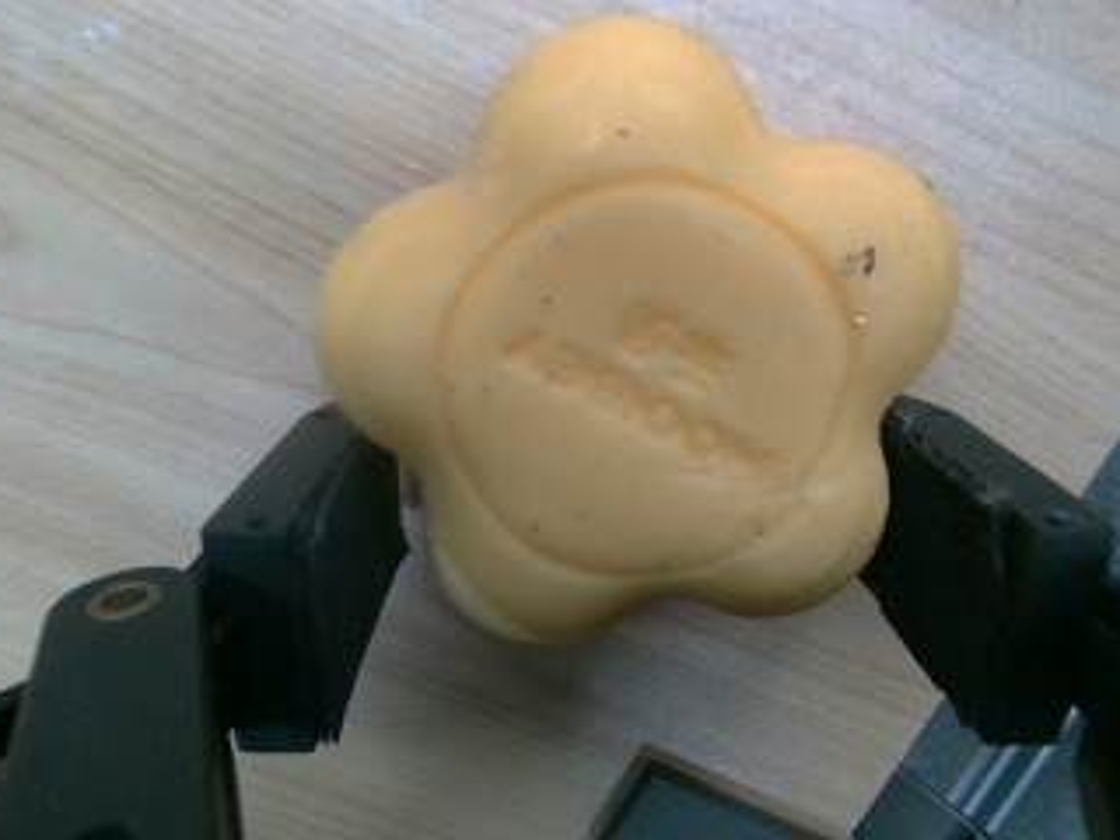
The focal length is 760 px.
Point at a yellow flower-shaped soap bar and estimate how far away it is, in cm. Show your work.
Position in the image: (635, 320)
Endpoints: (393, 207), (883, 514)
Size in pixels = √((883 - 393)² + (514 - 207)²) = 578 px
Actual size ≈ 5.1 cm
Distance = focal length · actual size / size in pixels = 760 · 5.1 / 578 = 6.7 cm
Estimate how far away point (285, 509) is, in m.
0.067
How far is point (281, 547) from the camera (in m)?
0.063
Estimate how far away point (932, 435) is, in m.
0.081
